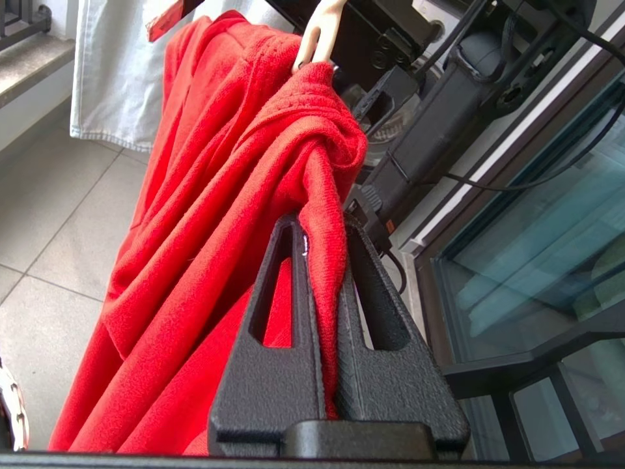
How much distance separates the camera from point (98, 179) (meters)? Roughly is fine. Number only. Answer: 1.3
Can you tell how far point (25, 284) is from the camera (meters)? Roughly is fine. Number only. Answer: 1.0
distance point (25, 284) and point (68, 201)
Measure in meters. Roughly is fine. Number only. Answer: 0.3
